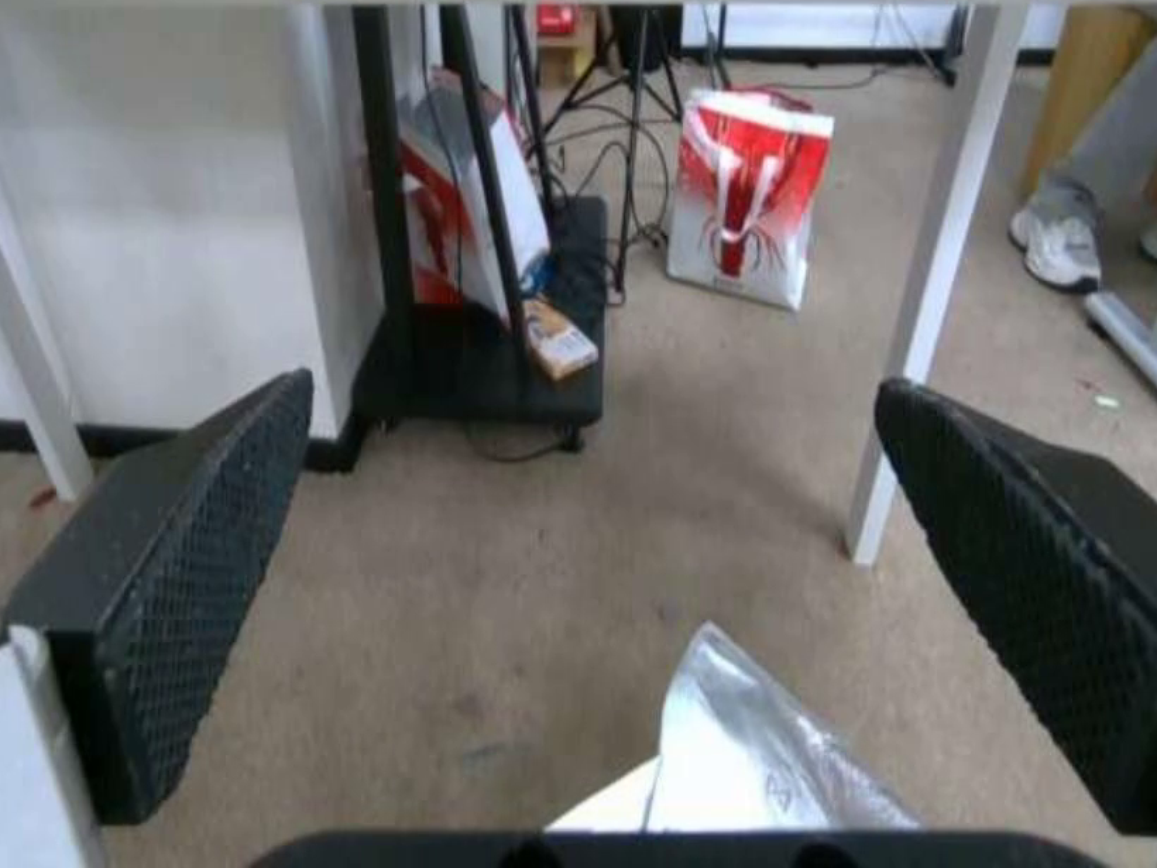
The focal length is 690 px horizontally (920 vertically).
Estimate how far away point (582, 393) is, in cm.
112.0
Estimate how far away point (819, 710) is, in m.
0.81
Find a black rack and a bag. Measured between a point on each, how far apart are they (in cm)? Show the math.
Black rack: at (439, 362), depth ≈ 117.8 cm
Bag: at (754, 146), depth ≈ 133.3 cm
Offset in the image plane ≈ 67.1 cm
Depth offset = 133.3 − 117.8 = 15.5 cm
Straight-line distance = √(offset in the image plane² + depth offset²) = √(67.1² + 15.5²) = 68.9 cm
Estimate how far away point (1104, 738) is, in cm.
7.6
